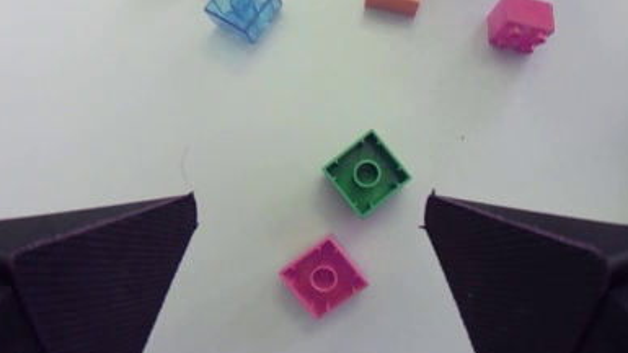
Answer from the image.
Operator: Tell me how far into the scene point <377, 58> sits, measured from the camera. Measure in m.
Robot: It's roughly 0.199 metres from the lens.
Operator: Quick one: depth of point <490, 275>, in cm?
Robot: Somewhere near 8.0 centimetres.
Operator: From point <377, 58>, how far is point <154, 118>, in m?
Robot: ~0.137 metres
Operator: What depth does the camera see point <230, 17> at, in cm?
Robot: About 18.4 centimetres from the camera.
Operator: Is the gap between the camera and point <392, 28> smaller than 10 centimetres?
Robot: No
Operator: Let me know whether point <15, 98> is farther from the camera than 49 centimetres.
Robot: No
